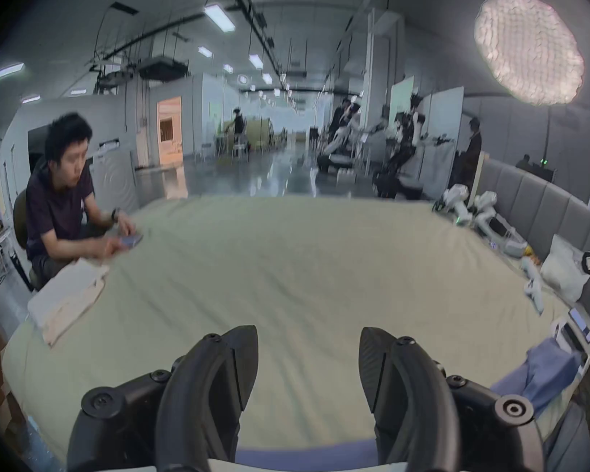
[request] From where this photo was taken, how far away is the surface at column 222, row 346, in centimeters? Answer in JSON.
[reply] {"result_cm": 7.3}
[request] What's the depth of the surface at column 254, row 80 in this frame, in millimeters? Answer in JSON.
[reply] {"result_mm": 5609}
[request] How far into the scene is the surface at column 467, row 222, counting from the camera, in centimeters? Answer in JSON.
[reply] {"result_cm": 75.6}
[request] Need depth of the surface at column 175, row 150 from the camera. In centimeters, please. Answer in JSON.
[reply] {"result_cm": 581.6}
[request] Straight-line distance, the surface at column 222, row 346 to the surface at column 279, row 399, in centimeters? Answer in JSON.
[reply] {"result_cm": 22.9}
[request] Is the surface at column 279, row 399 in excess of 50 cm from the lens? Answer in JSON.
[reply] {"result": false}
